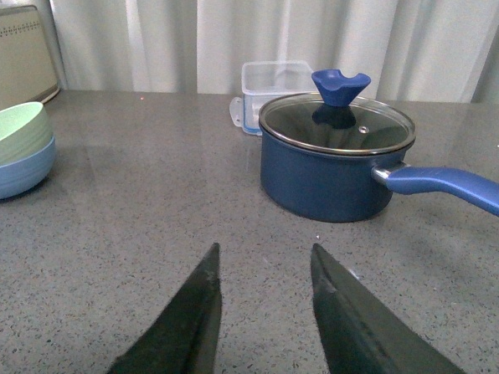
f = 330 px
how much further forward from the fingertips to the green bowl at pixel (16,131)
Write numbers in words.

twenty-four centimetres

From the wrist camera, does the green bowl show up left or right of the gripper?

left

